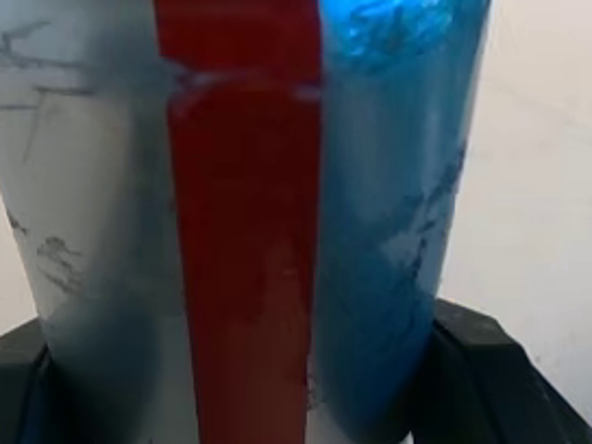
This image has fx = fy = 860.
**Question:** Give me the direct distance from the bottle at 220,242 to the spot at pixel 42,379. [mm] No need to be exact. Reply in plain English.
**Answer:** About 34 millimetres apart.

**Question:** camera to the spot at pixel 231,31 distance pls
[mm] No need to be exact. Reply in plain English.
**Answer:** Depth: 69 millimetres.

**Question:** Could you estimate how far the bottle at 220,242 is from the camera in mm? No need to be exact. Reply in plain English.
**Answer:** I'd say 79 millimetres.

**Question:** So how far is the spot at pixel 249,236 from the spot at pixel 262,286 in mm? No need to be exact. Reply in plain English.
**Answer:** I get 6 millimetres.

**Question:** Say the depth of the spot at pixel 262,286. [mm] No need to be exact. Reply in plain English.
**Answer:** About 83 millimetres.

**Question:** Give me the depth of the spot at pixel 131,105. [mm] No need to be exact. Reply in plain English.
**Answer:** 71 millimetres.

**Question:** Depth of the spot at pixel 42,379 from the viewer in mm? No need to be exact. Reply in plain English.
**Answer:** The spot at pixel 42,379 sits about 98 millimetres away.

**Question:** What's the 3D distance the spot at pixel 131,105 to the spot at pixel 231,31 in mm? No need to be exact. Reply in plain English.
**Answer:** I'd say 10 millimetres.

